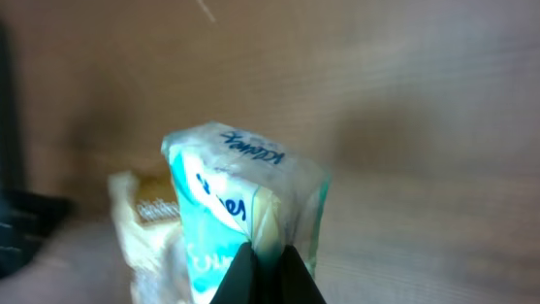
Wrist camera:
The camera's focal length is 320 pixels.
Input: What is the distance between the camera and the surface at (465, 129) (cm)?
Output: 23.5
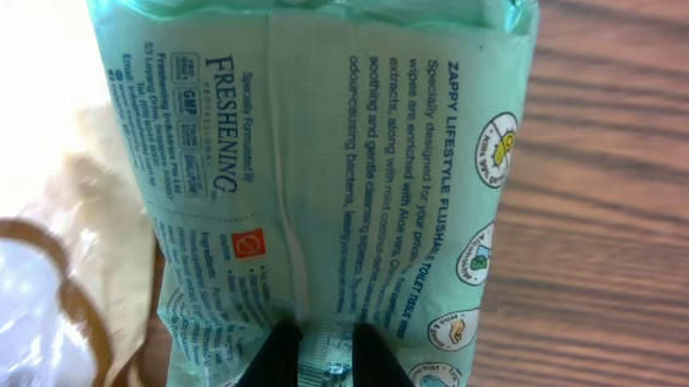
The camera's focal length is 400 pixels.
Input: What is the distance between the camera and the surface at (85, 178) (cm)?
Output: 9.0
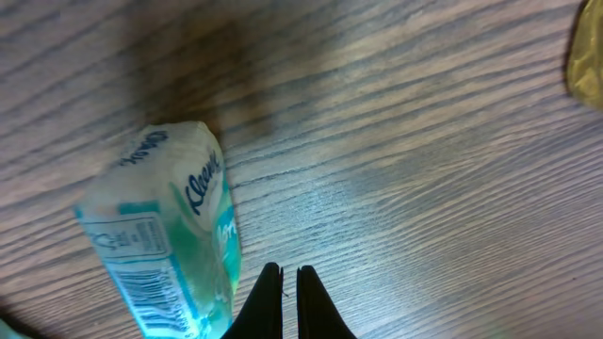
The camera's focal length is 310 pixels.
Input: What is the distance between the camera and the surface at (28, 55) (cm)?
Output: 9.5
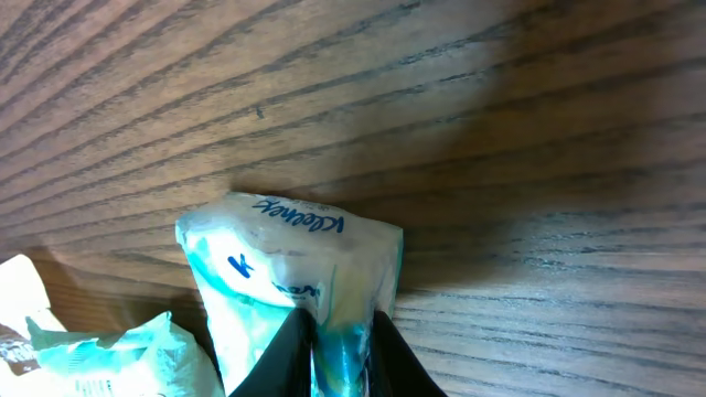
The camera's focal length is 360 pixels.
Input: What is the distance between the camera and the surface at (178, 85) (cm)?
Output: 9.5
